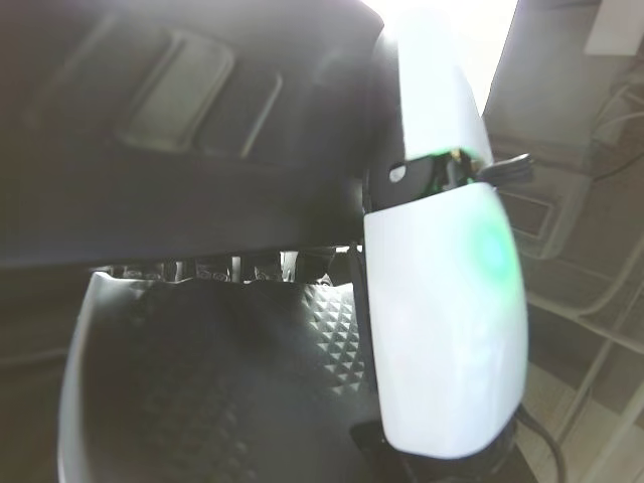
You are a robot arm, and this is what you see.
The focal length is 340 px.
Q1. Which one is less deep in the scene, the spot at pixel (541, 202) or the spot at pixel (35, 335)? Answer in JSON.
A1. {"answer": "spot at pixel (35, 335)"}

Q2. What is the distance between the camera and the spot at pixel (568, 266) (m)? Answer in JSON.
A2. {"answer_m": 1.92}

Q3. Between the spot at pixel (37, 325) and the spot at pixel (562, 167), how much farther out is the latter (m)? Answer in JSON.
A3. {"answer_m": 1.25}

Q4. distance camera the spot at pixel (527, 207)
Answer in m. Answer in JSON.
A4. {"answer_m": 1.92}

Q5. For this image, determine the depth of the spot at pixel (547, 419). Answer in m. Answer in JSON.
A5. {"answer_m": 2.08}

Q6. Please compute the straight-line distance between the spot at pixel (562, 167) and the spot at pixel (547, 419). Answer in m. Answer in JSON.
A6. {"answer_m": 1.53}

